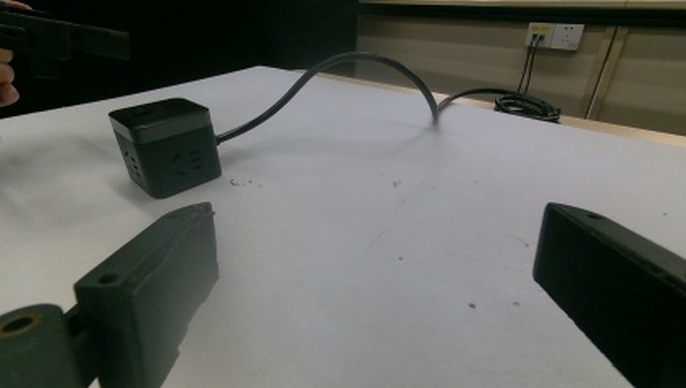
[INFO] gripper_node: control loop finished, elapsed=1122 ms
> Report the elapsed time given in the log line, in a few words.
1122 ms
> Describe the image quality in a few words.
Slightly soft and grainy
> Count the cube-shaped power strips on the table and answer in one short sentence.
There is one cube-shaped power strip on the table.
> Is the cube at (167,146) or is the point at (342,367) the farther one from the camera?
The cube at (167,146)
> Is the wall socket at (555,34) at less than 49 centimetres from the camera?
No
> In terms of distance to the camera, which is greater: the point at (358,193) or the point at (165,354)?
The point at (358,193)
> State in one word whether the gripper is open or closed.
Open
